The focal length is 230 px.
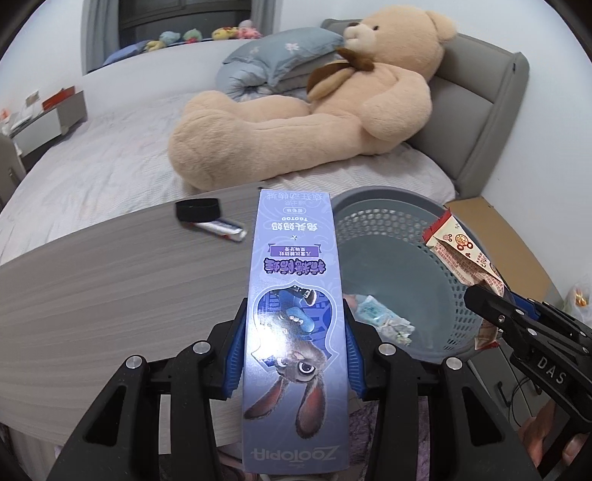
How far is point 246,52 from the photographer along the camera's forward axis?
92.4 centimetres

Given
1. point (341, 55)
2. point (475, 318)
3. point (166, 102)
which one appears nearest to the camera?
point (475, 318)

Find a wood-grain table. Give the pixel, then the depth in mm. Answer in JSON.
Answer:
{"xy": [104, 279], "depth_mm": 204}

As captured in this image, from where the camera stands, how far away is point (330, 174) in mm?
594

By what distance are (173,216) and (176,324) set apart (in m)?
0.156

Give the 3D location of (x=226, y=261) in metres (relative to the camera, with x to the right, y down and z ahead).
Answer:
(-0.075, 0.023, 0.245)

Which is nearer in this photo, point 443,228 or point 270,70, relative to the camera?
point 443,228

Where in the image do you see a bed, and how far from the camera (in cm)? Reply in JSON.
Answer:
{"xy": [104, 154], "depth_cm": 61.6}

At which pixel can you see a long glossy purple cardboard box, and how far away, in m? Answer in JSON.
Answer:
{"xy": [296, 295], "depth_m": 0.103}

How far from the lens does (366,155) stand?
0.690m

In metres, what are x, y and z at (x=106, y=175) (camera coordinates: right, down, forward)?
(-0.580, -0.204, 0.518)

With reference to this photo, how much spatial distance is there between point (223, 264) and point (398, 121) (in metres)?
0.525

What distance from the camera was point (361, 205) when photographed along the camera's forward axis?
32.9cm

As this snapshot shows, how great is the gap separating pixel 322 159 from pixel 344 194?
0.298 m

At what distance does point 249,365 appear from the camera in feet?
0.274

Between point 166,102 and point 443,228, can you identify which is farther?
point 166,102

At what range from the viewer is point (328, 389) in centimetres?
7.9

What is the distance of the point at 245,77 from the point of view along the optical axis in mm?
863

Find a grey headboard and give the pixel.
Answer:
(480, 117)

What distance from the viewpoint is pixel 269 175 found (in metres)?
0.511

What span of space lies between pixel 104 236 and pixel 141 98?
5.157ft
